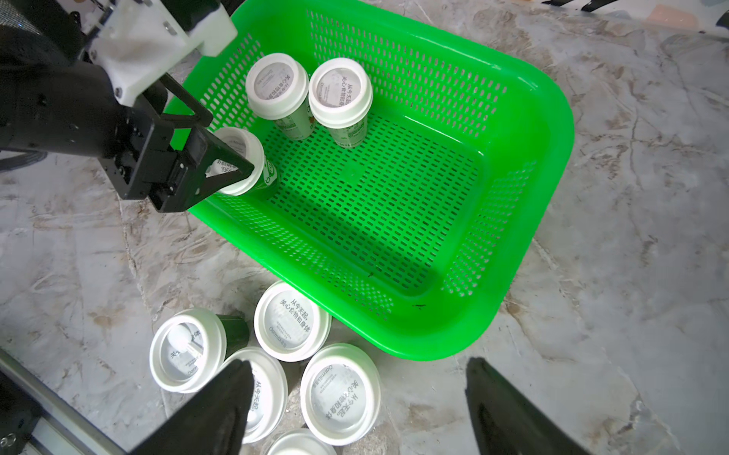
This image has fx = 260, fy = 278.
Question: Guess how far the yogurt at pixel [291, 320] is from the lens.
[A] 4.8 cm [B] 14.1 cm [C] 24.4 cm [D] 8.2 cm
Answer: C

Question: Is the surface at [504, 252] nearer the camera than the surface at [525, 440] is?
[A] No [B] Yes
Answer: A

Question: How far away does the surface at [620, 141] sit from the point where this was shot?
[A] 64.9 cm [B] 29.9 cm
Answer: B

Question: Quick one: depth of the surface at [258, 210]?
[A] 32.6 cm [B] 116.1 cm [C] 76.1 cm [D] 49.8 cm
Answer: A

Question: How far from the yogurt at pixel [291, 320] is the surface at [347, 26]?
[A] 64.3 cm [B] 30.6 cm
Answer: B

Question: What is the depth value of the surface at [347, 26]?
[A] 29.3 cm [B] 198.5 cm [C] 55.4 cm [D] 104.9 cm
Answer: A

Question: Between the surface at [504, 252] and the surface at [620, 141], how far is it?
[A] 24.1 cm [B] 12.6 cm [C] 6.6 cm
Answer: A

